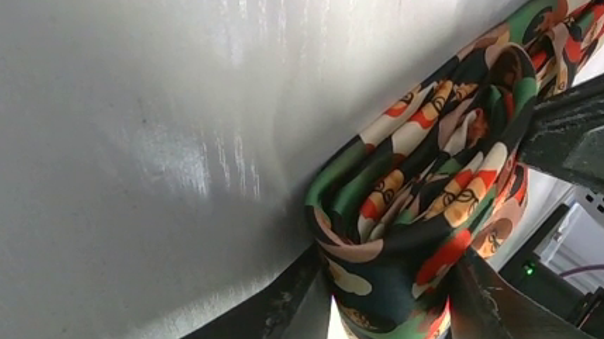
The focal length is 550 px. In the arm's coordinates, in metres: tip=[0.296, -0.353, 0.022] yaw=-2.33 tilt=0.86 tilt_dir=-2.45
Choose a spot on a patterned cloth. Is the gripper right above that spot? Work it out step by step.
Patterned cloth: pixel (427, 186)
Spot straight below the gripper: (379, 254)
Offset right in the image ~ 0.012 m
Offset up in the image ~ 0.025 m
Image right, in the arm's axes = (cos(yaw), sin(yaw)) = (cos(-2.33), sin(-2.33)) = (-0.688, -0.725)
Image up, in the arm's axes = (-sin(yaw), cos(yaw)) = (0.725, -0.688)
Move = offset right * image right + offset up * image up = 0.012 * (-0.688, -0.725) + 0.025 * (0.725, -0.688) = (0.010, -0.026) m
Goal = tip + move = (0.296, -0.353) + (0.010, -0.026) = (0.306, -0.379) m
Length of the move = sqrt(0.010**2 + (-0.026)**2) = 0.028 m
Lined up (within 0.02 m)? 0.028 >= 0.02, so no
